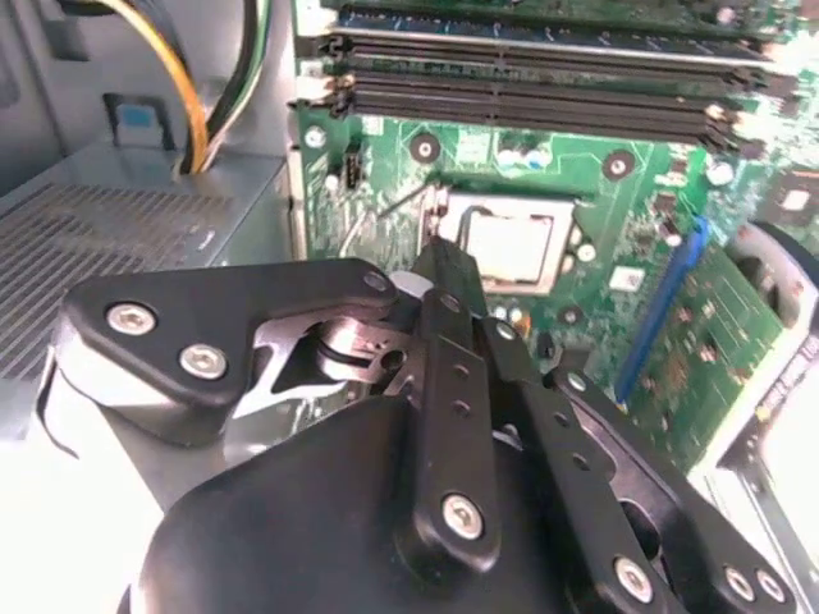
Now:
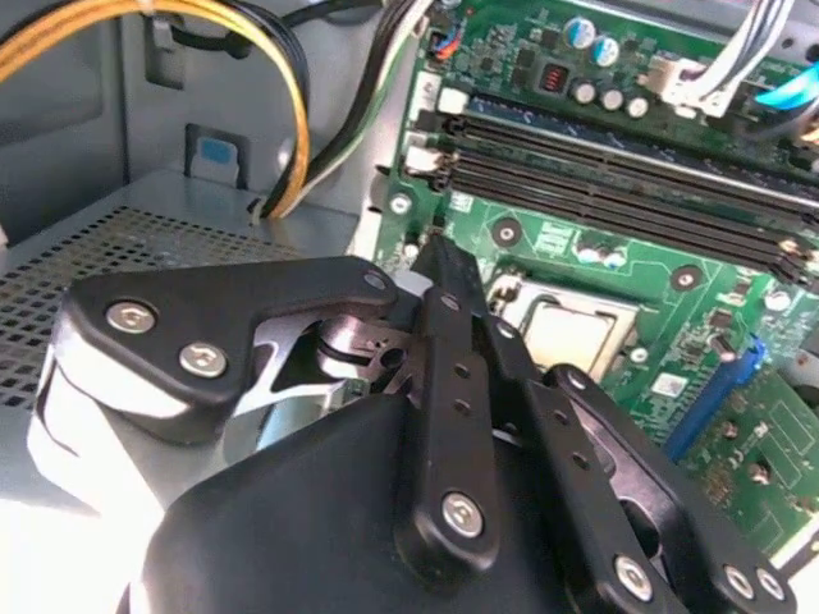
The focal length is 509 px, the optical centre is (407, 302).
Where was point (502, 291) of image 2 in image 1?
[434, 209]
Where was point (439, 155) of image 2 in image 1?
[329, 80]
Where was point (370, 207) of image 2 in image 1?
[292, 146]
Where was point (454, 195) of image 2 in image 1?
[364, 119]
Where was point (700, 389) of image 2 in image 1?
[658, 278]
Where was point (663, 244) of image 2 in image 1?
[585, 133]
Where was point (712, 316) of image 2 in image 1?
[654, 201]
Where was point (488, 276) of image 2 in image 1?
[417, 197]
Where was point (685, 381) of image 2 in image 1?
[642, 273]
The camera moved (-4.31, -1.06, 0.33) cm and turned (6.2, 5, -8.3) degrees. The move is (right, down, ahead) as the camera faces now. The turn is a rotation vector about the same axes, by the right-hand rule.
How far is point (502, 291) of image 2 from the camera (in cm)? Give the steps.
In image 1: (434, 209)
Lens distortion: small
With the camera's turn undone = (434, 209) rotated by (-6.2, -5, 8.3) degrees = (399, 267)
Disparity in x = 399 - 502 = -103 px
Pixels from centre = 399 - 407 = -8 px
Depth = (focal length * move right - pixels from centre * move ahead) / disparity = (509 * (-4.31) - (-8) * 0.33) / (-103) = (-2193.79 - (-2.64)) / (-103) = -2191.15 / (-103) = 21.3 cm
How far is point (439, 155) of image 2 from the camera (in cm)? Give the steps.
In image 1: (329, 80)
Lens distortion: small
With the camera's turn undone = (329, 80) rotated by (-6.2, -5, 8.3) degrees = (315, 128)
Disparity in x = 315 - 439 = -124 px
Pixels from centre = 315 - 407 = -92 px
Depth = (focal length * move right - pixels from centre * move ahead) / disparity = (509 * (-4.31) - (-92) * 0.33) / (-124) = (-2193.79 - (-30.36)) / (-124) = -2163.43 / (-124) = 17.4 cm
